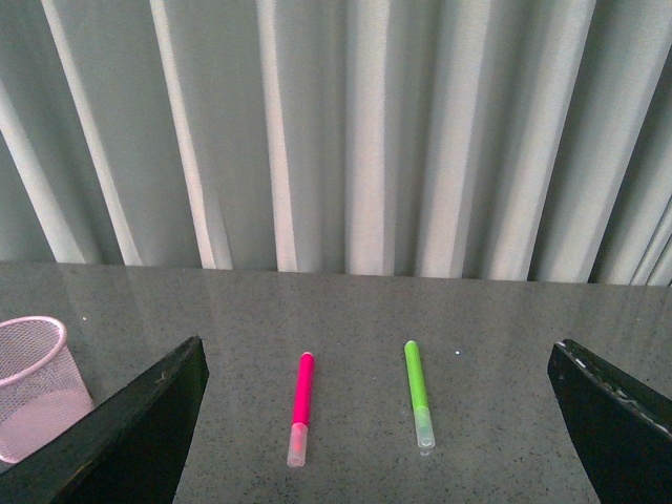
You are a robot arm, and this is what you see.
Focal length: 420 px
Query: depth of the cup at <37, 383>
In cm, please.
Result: Around 32.1 cm.
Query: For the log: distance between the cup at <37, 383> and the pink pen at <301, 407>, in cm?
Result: Around 22.0 cm.
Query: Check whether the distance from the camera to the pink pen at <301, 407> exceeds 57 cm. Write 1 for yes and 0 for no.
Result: 0
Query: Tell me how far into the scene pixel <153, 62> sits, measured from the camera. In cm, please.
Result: Around 54.2 cm.
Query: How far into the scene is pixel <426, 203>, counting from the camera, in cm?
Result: Around 59.7 cm.
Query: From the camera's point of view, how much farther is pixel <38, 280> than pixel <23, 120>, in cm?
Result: Around 8.6 cm.
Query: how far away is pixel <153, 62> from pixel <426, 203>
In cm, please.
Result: Around 41.2 cm.
